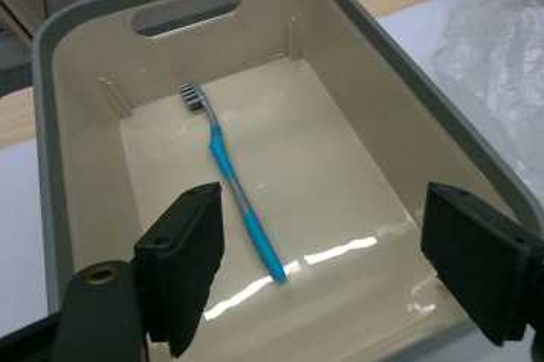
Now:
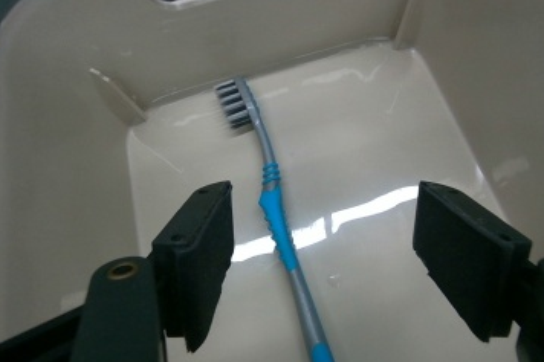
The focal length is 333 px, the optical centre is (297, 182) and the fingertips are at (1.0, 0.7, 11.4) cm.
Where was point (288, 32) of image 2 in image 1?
[221, 52]
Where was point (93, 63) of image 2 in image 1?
[101, 73]
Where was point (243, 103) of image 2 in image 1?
[196, 94]
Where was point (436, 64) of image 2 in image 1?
[315, 65]
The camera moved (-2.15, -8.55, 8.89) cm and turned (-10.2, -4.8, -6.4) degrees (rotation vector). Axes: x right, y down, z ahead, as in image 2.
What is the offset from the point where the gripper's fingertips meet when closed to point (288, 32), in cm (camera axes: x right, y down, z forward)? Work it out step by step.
In image 1: (221, 52)
Lens distortion: small
Without the rotation = (221, 52) rotated by (10.2, 4.8, 6.4) degrees = (264, -27)
Shift in y = -27 − 32 = -59 px
Pixels from centre = -27 − 182 = -209 px
Depth = (focal length × move down − pixels from centre × move ahead) / shift = (333 × (-8.55) − (-209) × 8.89) / (-59) = (-2847.15 − (-1858.01)) / (-59) = -989.14 / (-59) = 16.8 cm
Right of the camera = (x − centre x) × depth / focal length = (288 − 297) × 16.8 / 333 = -0.5 cm
Down from the camera = (y − centre y) × depth / focal length = (32 − 182) × 16.8 / 333 = -7.6 cm
Offset = (right, down, depth) − fingertips = (-0.5, -7.6, 16.8) − (1.0, 0.7, 11.4) = (-1.5, -8.3, 5.4) cm
If I closed now, would that point be between the fingertips? no
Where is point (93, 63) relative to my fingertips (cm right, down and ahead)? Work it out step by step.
In image 1: (101, 73)
Lens distortion: small
Without the rotation = (101, 73) rotated by (10.2, 4.8, 6.4) degrees = (140, -12)
Shift in y = -12 − 63 = -75 px
Pixels from centre = -12 − 182 = -194 px
Depth = (focal length × move down − pixels from centre × move ahead) / shift = (333 × (-8.55) − (-194) × 8.89) / (-75) = (-2847.15 − (-1724.66)) / (-75) = -1122.49 / (-75) = 15.0 cm
Right of the camera ≈ -9.3 cm
Down from the camera ≈ -5.5 cm
Offset = (right, down, depth) − fingertips = (-9.3, -5.5, 15.0) − (1.0, 0.7, 11.4) = (-10.3, -6.2, 3.6) cm
If I closed now, would that point be between the fingertips? no
